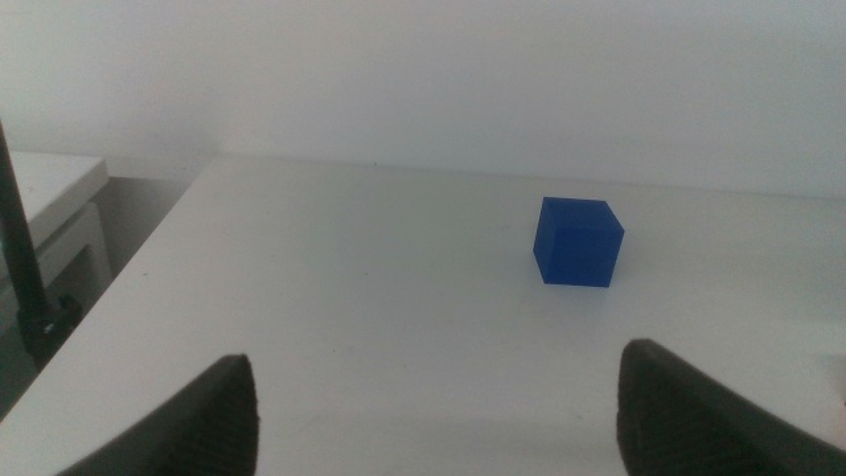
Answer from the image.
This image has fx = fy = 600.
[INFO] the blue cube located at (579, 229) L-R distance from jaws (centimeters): right by 11.1
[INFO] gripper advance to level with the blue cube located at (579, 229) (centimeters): 30.7
